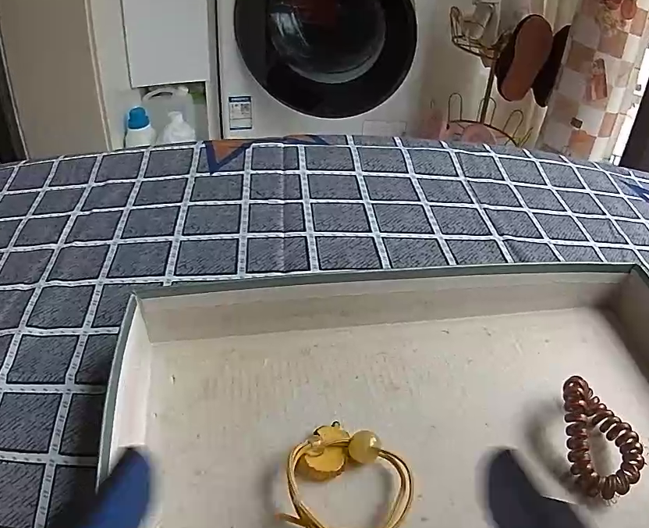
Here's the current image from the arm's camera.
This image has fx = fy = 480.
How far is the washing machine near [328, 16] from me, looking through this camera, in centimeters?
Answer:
Seen from the camera, the washing machine near [328, 16] lies at a depth of 110.5 cm.
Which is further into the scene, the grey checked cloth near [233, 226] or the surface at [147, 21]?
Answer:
Of the grey checked cloth near [233, 226] and the surface at [147, 21], the camera is farther from the surface at [147, 21].
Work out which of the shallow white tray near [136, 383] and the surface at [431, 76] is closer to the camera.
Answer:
Comparing the shallow white tray near [136, 383] with the surface at [431, 76], the nearer to the camera is the shallow white tray near [136, 383].
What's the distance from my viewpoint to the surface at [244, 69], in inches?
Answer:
In camera coordinates, the surface at [244, 69] has a depth of 49.7 in.
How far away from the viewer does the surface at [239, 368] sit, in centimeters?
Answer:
The estimated depth of the surface at [239, 368] from the camera is 22.0 cm.
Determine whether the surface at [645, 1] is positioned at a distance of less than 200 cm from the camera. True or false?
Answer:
true
